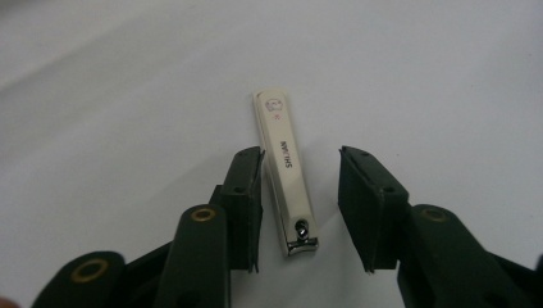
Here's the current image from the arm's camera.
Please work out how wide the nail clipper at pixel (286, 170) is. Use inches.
About 0.5 in
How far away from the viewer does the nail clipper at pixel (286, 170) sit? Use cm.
About 10.4 cm
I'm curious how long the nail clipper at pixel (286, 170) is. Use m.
About 0.068 m
